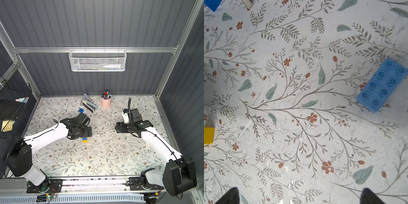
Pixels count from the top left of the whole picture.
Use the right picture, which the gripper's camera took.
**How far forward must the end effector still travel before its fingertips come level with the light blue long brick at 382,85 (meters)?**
About 0.125m.

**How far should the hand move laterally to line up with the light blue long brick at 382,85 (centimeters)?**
Should be 10.7cm right.

